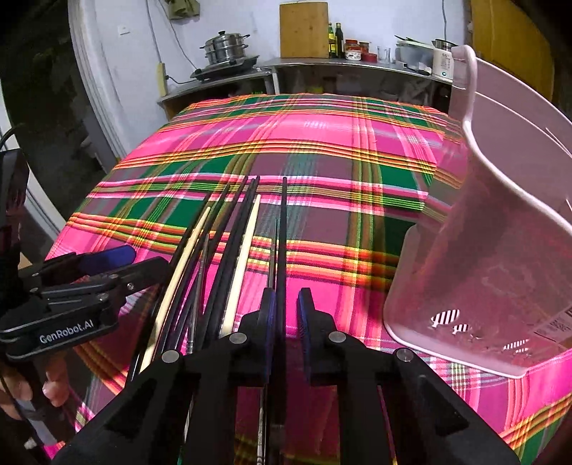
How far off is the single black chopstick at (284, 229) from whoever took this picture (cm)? 17 cm
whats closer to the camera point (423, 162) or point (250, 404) Point (250, 404)
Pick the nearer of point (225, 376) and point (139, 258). Point (225, 376)
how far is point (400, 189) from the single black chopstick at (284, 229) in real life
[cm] 12 cm
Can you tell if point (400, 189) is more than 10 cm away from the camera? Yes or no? Yes
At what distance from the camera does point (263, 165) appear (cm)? 23 cm
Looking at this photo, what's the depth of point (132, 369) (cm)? 11 cm
